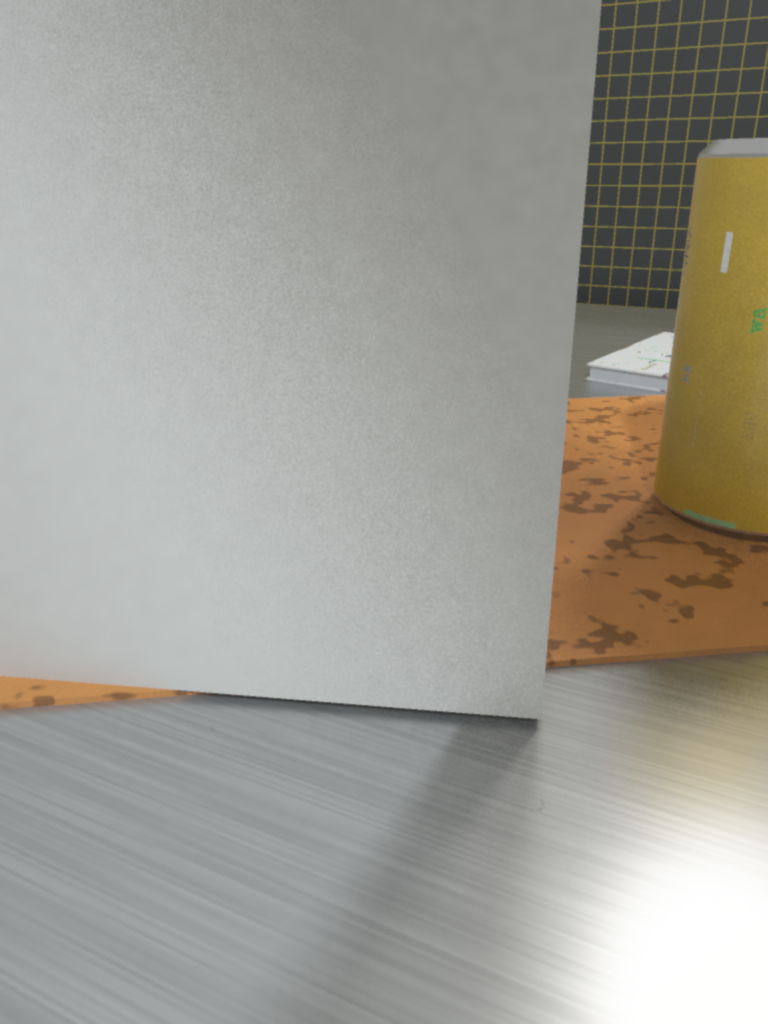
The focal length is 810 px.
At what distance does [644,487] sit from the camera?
1.032 feet

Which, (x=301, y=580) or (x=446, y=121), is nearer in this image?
(x=446, y=121)

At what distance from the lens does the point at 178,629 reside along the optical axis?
19.0cm

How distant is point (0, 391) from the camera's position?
6.76 inches

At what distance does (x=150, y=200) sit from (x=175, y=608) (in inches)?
3.47

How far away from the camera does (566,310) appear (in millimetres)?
149

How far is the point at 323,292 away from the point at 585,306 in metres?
0.60

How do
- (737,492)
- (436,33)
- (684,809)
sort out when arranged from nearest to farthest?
(436,33) → (684,809) → (737,492)

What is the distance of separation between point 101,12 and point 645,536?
0.21 m

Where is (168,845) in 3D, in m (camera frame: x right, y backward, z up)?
(-0.041, -0.154, -0.063)

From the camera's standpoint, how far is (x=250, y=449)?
16.9 cm

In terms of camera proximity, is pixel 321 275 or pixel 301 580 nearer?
pixel 321 275

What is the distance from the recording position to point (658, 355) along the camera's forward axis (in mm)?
490

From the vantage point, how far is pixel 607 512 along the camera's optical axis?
0.961 ft

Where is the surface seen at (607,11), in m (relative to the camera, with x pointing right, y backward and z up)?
(0.188, -0.683, 0.421)

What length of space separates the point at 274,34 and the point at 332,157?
21mm

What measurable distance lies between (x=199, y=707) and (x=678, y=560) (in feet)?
0.51

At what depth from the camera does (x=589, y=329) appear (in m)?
0.61

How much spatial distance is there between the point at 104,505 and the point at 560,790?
4.52 inches

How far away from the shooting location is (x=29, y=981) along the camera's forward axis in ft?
0.42

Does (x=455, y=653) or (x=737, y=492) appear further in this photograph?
(x=737, y=492)

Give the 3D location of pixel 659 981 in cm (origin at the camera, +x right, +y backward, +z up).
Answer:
(4.3, -12.8, -7.4)

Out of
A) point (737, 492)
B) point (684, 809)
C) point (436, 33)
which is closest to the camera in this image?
point (436, 33)
